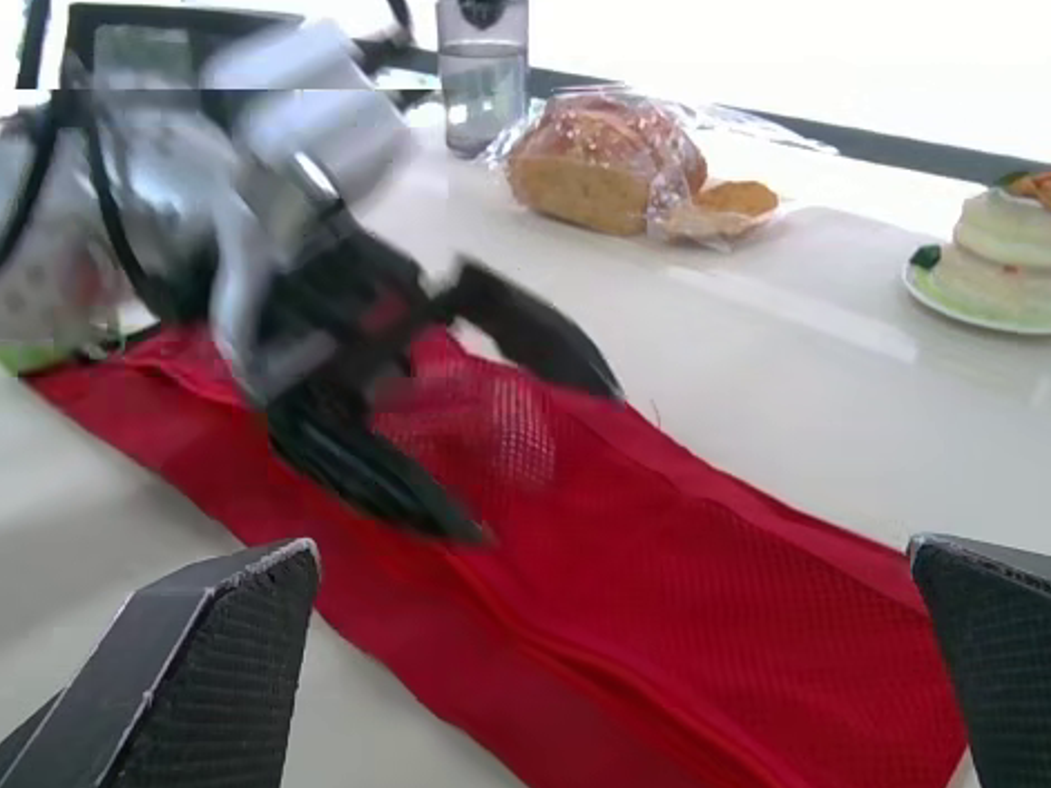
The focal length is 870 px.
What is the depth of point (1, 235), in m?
0.300
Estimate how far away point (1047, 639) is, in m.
0.076
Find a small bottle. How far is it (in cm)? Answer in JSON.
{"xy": [496, 27], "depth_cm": 73.2}
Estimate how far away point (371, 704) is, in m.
0.288
